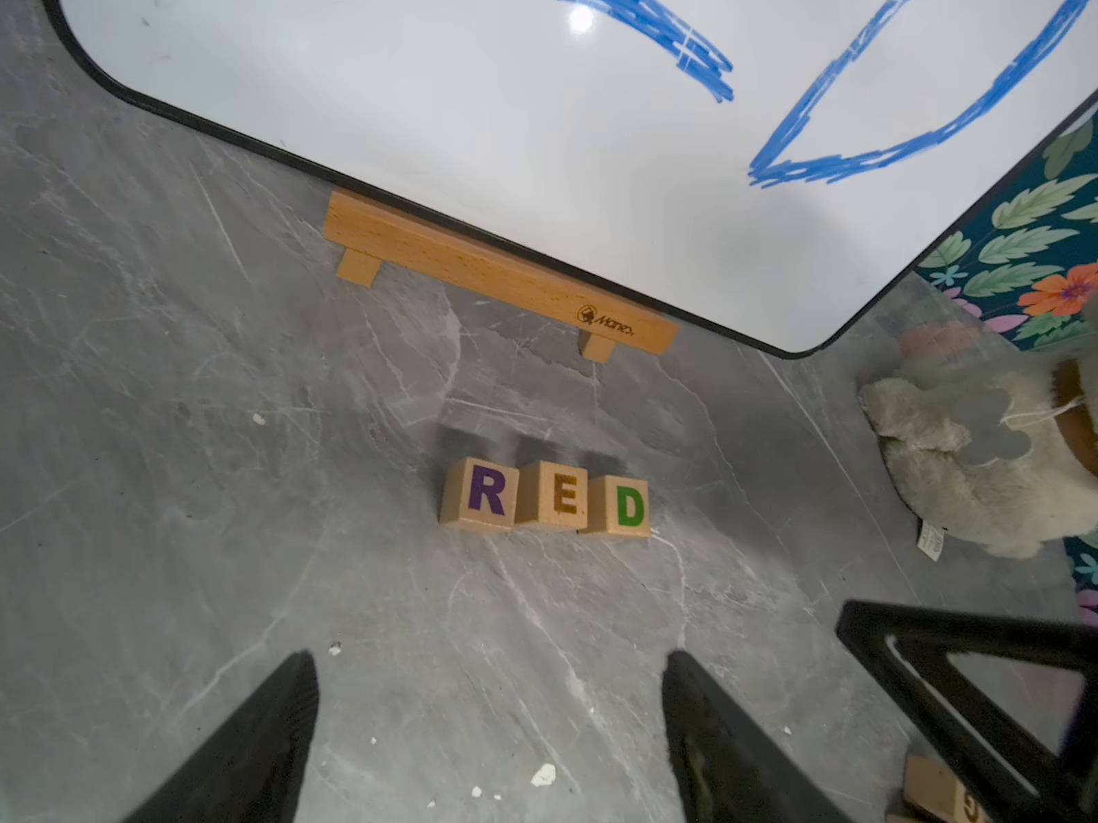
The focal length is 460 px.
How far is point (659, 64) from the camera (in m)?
0.19
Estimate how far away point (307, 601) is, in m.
0.20
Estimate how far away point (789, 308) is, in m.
0.28
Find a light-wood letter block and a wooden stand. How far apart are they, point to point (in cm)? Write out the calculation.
Light-wood letter block: at (480, 490), depth ≈ 21.9 cm
Wooden stand: at (379, 232), depth ≈ 20.3 cm
Offset in the image plane ≈ 11.7 cm
Depth offset = 21.9 - 20.3 = 1.6 cm
Straight-line distance = √(offset in the image plane² + depth offset²) = √(11.7² + 1.6²) = 11.8 cm
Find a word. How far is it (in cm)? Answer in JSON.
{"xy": [544, 495], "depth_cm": 23.3}
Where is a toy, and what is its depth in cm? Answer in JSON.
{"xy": [1029, 498], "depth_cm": 34.1}
